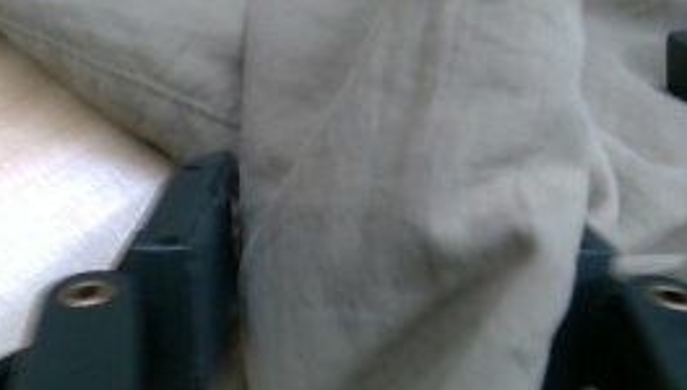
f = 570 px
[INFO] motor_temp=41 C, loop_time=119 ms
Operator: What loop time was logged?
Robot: The logged loop time was 119 ms.
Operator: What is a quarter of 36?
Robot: It is nine.
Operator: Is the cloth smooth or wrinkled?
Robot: The cloth is wrinkled and bunched up.
Operator: Distance of the point @ [415, 115] relative to the point at [152, 230] in mm? No need to be exact. Spell it out.
Robot: thirty-nine millimetres
Operator: Can you tell me which is farther away, the point @ [415, 115] or the point at [144, 123]?
Robot: the point at [144, 123]
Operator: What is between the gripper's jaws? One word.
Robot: Fabric
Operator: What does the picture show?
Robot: A close-up of wrinkled grey-beige fabric between the dark jaws of a gripper, with a pale surface at the left.
